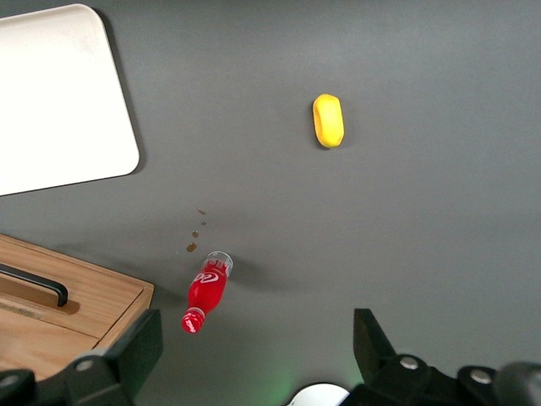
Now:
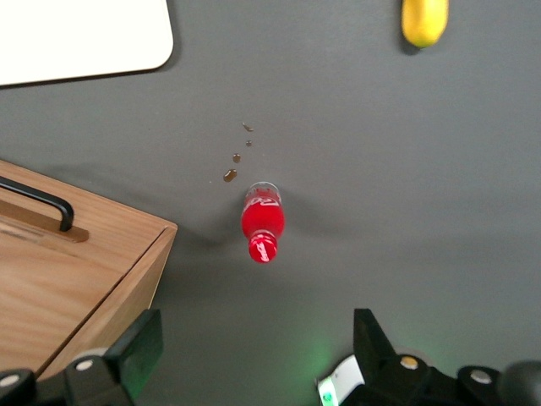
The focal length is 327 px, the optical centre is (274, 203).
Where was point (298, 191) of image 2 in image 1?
[246, 257]
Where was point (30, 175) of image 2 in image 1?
[43, 253]
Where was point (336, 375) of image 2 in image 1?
[292, 404]
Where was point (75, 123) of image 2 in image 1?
[74, 213]
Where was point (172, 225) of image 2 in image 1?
[150, 286]
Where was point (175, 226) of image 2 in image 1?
[152, 286]
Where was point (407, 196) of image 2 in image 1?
[337, 259]
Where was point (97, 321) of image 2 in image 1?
hidden
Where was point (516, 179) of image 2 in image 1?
[432, 242]
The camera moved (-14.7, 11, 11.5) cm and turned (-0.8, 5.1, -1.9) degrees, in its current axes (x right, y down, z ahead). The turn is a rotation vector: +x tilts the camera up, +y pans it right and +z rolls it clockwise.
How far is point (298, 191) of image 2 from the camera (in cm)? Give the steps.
Match in image 1: (246, 257)
Lens distortion: small
Corrected for the turn = (246, 257) rotated by (0.8, -5.1, 1.9) degrees = (215, 251)
Disparity in x = 215 - 298 = -83 px
Pixels from centre = 215 - 274 = -59 px
Depth = (focal length * move right - pixels from centre * move ahead) / disparity = (327 * (-14.7) - (-59) * 11.5) / (-83) = (-4806.9 - (-678.5)) / (-83) = -4128.4 / (-83) = 49.7 cm
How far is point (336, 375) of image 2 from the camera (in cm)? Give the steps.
Match in image 1: (292, 404)
Lens distortion: small
Corrected for the turn = (292, 404) rotated by (0.8, -5.1, 1.9) degrees = (256, 398)
Disparity in x = 256 - 336 = -80 px
Pixels from centre = 256 - 274 = -18 px
Depth = (focal length * move right - pixels from centre * move ahead) / disparity = (327 * (-14.7) - (-18) * 11.5) / (-80) = (-4806.9 - (-207)) / (-80) = -4599.9 / (-80) = 57.5 cm
